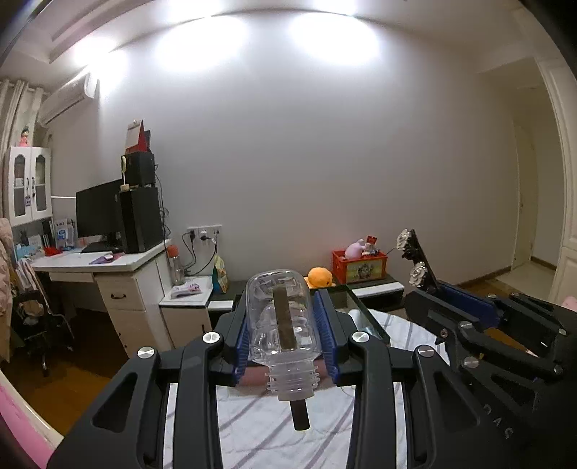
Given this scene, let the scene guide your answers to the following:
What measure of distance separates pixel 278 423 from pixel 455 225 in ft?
6.803

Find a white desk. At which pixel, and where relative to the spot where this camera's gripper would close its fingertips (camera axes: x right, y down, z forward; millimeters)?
(108, 267), offset (-868, 116, 718)

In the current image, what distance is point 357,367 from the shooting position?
6.6 cm

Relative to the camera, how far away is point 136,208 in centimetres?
102.6

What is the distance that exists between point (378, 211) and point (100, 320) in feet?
8.415

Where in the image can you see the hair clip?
[415,263]

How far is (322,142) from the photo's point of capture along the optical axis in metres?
1.342

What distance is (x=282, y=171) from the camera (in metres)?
1.361

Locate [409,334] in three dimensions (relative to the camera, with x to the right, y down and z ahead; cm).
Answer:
(26.0, 20.0, 36.9)

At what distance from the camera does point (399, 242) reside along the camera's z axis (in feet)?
0.475

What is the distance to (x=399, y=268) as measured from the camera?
157.4 cm

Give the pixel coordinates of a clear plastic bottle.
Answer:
[280, 321]

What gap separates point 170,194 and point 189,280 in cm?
58.5

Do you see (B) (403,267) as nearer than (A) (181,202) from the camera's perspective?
No

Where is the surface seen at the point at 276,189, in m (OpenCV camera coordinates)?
(-0.044, -0.299, 1.381)

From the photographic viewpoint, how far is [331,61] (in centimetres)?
121.3

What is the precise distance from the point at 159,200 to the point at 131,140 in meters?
0.458

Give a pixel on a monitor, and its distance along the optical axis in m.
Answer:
[97,212], 1.134 m

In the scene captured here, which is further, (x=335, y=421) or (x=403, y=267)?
(x=403, y=267)

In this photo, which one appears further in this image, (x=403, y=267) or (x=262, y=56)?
(x=403, y=267)

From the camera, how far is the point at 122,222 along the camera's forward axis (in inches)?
39.57
